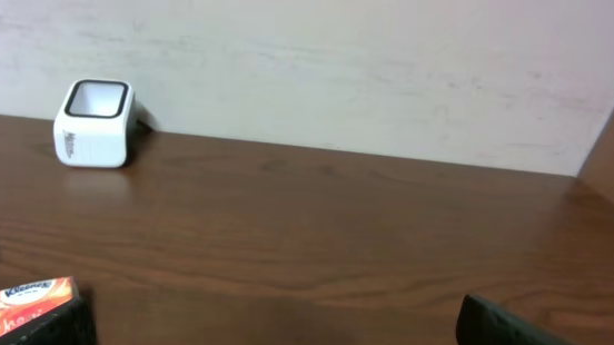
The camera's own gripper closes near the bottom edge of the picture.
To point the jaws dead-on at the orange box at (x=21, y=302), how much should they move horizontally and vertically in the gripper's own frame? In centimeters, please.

Left 17.4 cm; down 9.7 cm

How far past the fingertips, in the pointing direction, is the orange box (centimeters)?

12.3 cm

